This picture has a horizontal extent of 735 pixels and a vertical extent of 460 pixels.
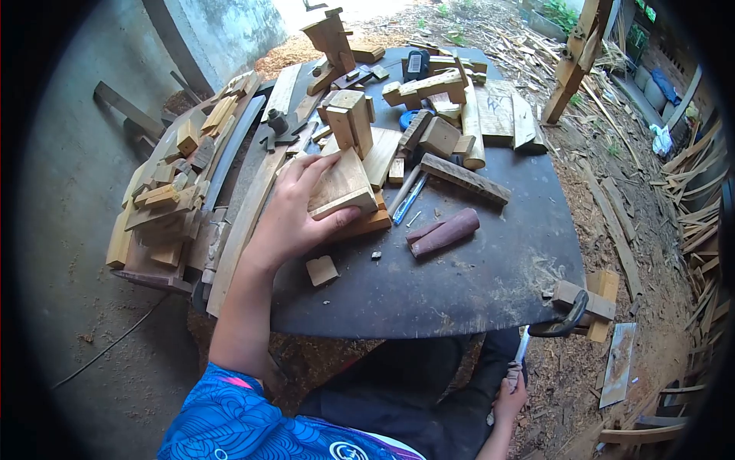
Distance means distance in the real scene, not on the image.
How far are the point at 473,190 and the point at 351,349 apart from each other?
0.861 m

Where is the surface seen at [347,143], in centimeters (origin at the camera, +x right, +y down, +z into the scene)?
(-4.5, -13.2, 32.0)

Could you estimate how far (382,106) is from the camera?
17.78 inches

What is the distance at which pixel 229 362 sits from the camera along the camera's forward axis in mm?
250

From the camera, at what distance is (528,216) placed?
0.322m

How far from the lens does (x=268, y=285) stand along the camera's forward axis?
273 millimetres

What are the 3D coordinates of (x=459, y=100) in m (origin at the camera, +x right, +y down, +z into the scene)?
(0.151, -0.249, 0.367)

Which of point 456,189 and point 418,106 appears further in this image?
point 418,106

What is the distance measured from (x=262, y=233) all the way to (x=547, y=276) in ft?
1.305

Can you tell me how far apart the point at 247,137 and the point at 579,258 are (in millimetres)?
840

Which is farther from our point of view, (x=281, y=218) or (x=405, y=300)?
(x=405, y=300)

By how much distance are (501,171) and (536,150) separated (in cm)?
10.9

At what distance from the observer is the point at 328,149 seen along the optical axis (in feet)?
1.230

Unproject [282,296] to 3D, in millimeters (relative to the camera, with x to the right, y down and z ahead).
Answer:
(-144, 91, 325)

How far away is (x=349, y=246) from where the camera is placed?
34.2cm

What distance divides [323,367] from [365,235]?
0.851 metres

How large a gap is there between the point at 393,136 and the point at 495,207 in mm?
203

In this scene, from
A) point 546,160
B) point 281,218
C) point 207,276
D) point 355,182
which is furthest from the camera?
point 546,160

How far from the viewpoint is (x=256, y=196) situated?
1.268 ft

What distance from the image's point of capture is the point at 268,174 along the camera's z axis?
0.401m

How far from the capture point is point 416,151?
1.267ft

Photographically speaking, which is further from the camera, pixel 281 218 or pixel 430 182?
pixel 430 182

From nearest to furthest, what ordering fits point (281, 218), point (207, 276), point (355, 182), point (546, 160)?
point (281, 218) → point (355, 182) → point (207, 276) → point (546, 160)
